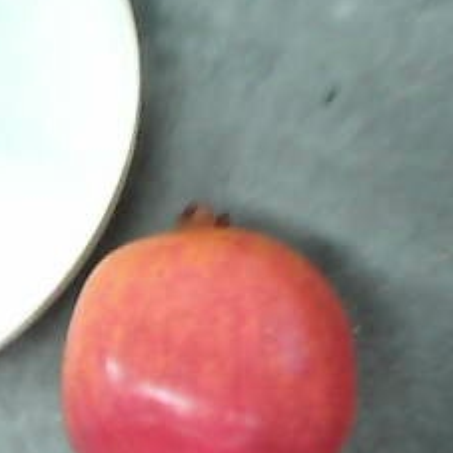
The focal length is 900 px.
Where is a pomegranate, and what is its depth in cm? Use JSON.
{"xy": [210, 342], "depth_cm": 20.3}
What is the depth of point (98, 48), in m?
0.30
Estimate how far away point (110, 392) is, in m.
0.21
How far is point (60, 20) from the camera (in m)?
0.32
